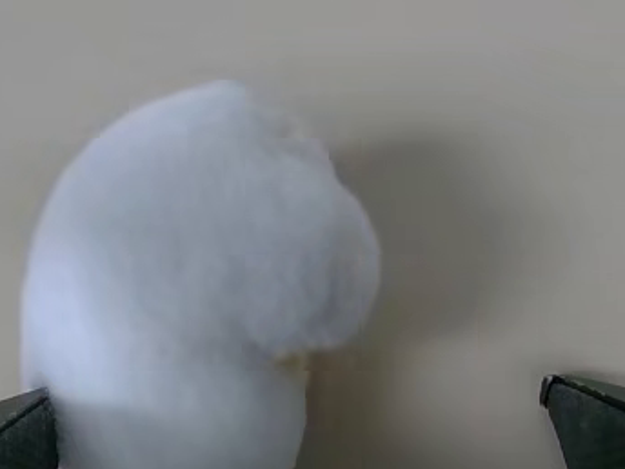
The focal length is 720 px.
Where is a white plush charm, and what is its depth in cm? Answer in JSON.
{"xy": [189, 315], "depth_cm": 8.5}
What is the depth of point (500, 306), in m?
0.11
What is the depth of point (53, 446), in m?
0.09
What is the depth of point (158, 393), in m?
0.09
